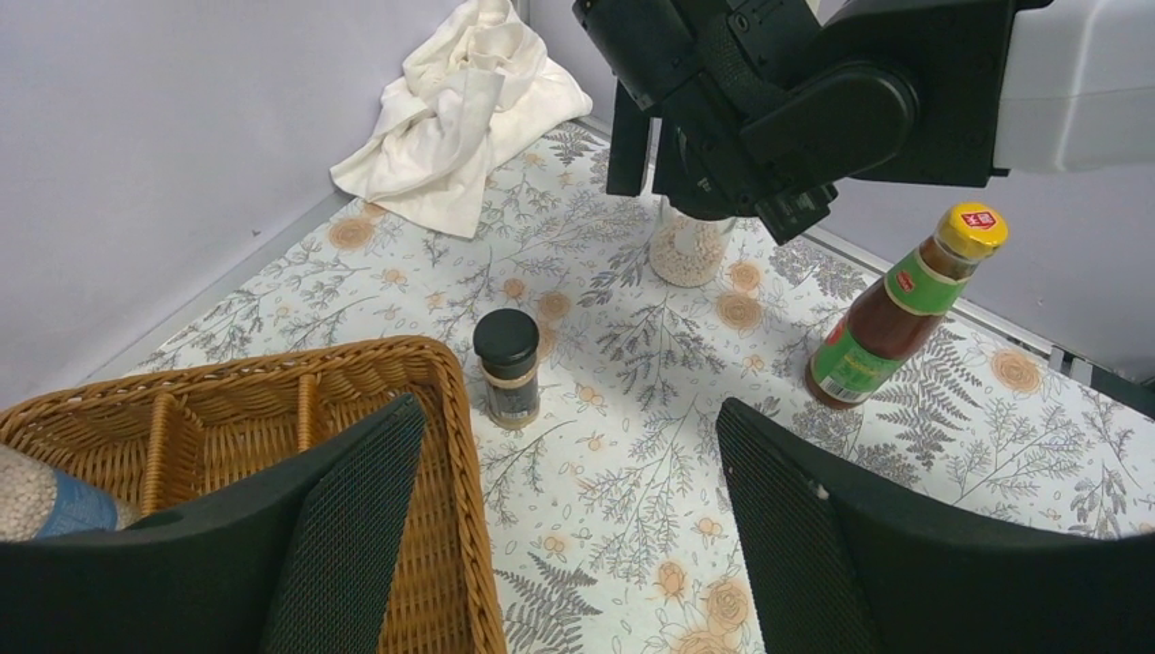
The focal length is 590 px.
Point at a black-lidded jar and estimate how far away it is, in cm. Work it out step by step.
Location: (507, 337)
Edge pixels: (481, 368), (535, 368)
Apparent size = 535 - 481 = 54 px
Physical size ≈ 3.4 cm
Distance from the camera = focal length * physical size / apparent size = 590 * 3.4 / 54 = 37.1 cm
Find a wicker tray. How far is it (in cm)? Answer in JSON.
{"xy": [162, 435], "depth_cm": 36.1}
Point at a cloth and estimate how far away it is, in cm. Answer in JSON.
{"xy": [482, 94], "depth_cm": 50.3}
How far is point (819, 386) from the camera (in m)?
0.459
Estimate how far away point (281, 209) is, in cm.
54.3
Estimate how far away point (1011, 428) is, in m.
0.464
